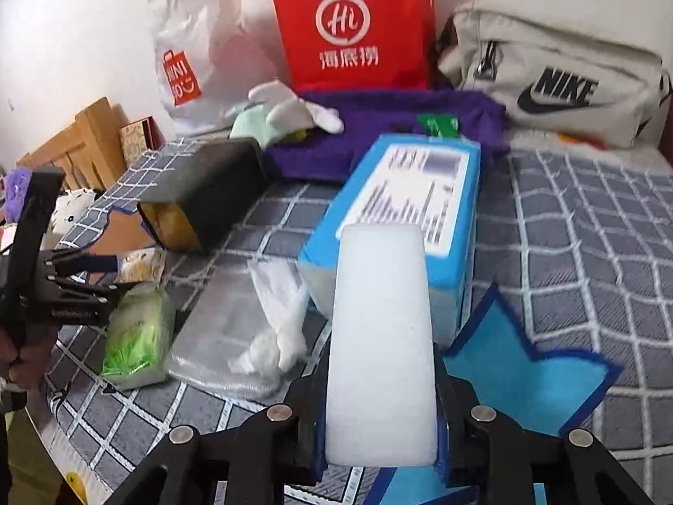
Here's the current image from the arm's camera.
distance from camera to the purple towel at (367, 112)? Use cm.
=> 44.6cm.
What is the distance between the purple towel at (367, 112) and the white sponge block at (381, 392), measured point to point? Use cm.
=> Roughly 45.1cm in a straight line.
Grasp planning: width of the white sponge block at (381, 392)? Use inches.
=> Close to 1.2in.
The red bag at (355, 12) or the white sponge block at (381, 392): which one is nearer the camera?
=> The white sponge block is the nearer one.
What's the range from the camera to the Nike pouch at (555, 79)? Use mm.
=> About 338mm.
